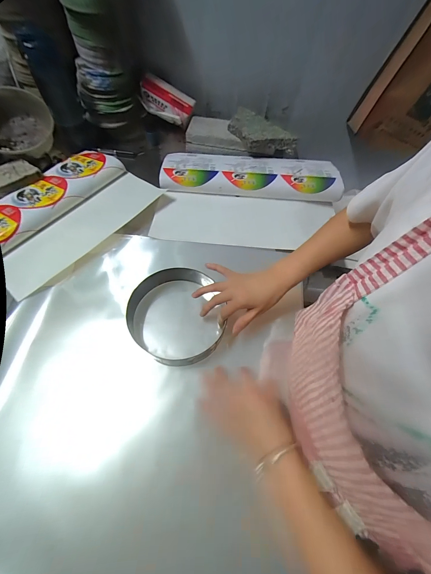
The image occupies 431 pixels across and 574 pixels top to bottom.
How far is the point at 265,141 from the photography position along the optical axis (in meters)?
0.672

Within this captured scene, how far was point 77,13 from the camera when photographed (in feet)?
1.867

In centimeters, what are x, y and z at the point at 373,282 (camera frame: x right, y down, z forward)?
(14.8, -0.4, 22.8)

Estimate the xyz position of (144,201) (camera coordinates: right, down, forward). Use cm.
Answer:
(-19.4, -23.4, 66.4)

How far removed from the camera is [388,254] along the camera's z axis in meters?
0.222

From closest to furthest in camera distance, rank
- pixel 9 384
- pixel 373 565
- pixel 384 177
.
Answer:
pixel 373 565 < pixel 384 177 < pixel 9 384

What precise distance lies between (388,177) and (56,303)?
603 millimetres

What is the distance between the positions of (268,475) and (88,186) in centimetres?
71.4

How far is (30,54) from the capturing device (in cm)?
56.5

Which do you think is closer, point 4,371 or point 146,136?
point 4,371

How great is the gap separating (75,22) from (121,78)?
0.435ft

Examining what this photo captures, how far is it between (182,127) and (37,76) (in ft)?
1.303

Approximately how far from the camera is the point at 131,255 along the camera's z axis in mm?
561

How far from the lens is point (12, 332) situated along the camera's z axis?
462mm

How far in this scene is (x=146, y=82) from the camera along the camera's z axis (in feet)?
2.401

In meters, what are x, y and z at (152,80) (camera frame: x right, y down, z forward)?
(-0.190, -0.625, 0.733)

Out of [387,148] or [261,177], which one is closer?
[261,177]

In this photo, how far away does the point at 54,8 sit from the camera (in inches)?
22.63

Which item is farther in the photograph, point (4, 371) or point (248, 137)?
point (248, 137)

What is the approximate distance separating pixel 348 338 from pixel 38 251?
63.1 centimetres

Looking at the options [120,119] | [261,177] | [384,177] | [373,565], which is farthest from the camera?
[120,119]

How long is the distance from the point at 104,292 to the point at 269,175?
0.517 meters

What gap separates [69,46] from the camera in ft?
2.069
